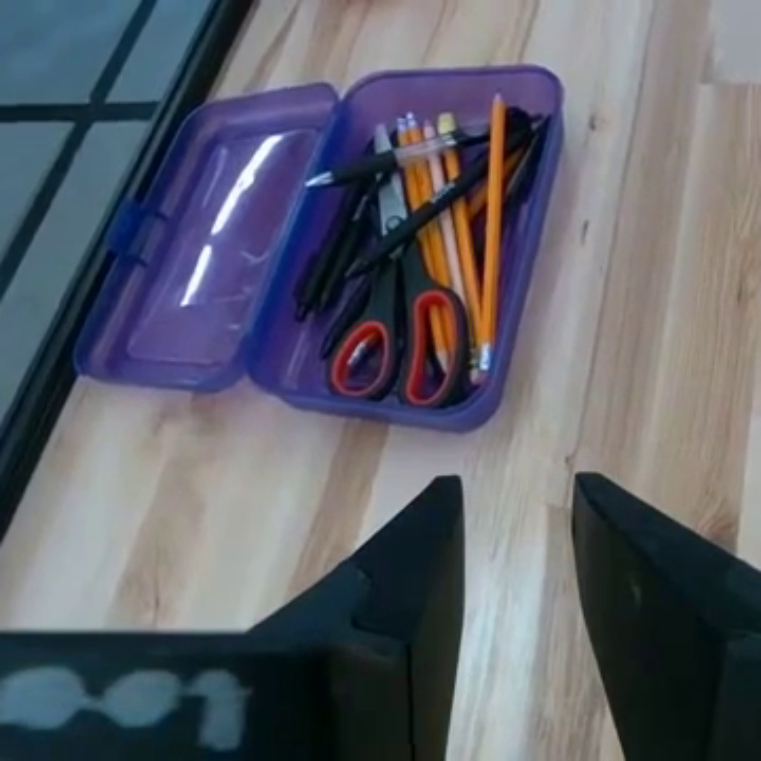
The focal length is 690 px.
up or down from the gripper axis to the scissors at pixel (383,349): Down.
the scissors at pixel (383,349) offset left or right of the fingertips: Left: 5 cm.
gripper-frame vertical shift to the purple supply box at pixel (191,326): Down: 5 cm.
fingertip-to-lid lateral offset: Left: 19 cm.
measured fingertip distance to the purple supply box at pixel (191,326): 37 cm.
